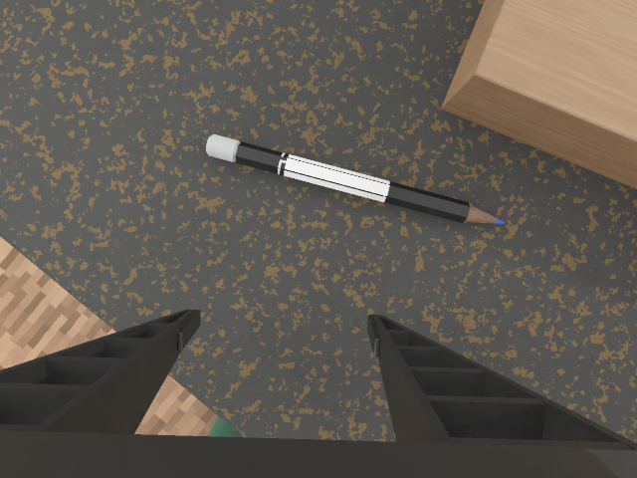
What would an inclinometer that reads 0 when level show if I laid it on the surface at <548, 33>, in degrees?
0°

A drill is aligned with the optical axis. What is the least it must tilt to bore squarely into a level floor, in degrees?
1°

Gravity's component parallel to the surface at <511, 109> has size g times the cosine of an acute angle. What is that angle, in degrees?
0°

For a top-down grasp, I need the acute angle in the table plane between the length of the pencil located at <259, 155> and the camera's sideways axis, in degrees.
15°

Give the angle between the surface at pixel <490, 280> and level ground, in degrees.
0°

